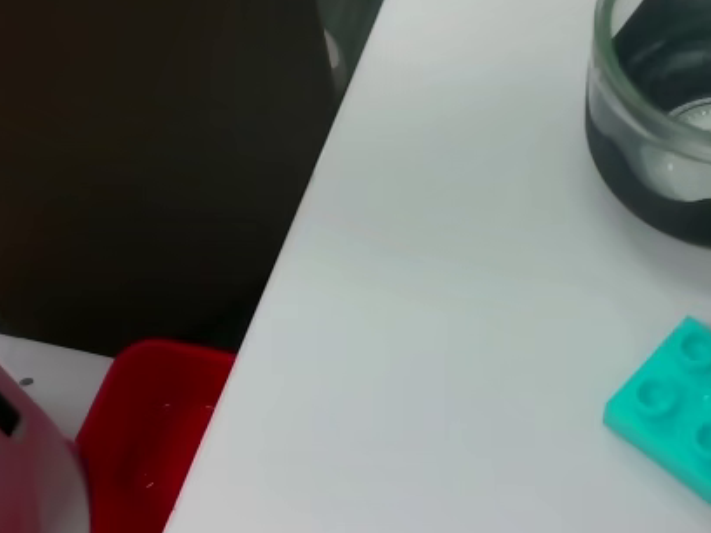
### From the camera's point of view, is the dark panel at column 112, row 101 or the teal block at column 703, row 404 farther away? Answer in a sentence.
The dark panel, it's more distant.

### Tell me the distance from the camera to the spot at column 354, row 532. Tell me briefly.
Looks like 9.1 in.

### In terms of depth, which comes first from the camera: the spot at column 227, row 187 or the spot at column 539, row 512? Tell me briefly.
Looks like the spot at column 539, row 512.

